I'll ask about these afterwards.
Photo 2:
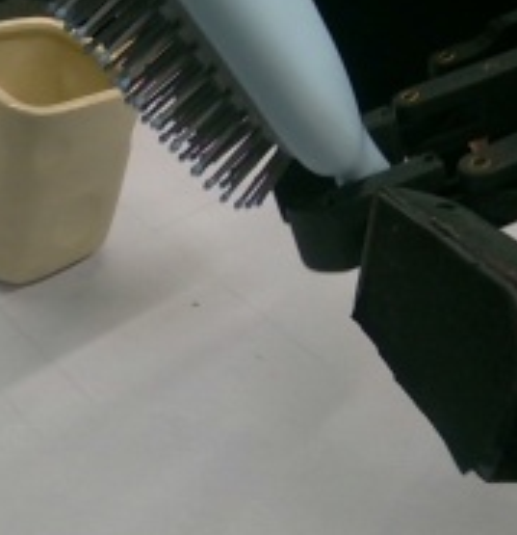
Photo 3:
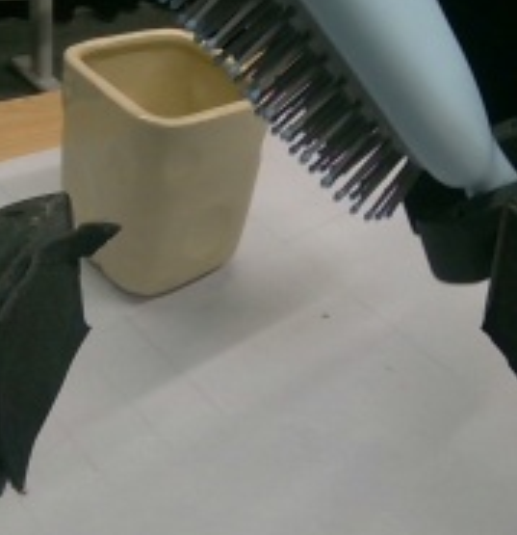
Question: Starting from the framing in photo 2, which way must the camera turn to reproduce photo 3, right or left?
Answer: Left.

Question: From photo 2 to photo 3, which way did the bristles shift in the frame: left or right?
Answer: Right.

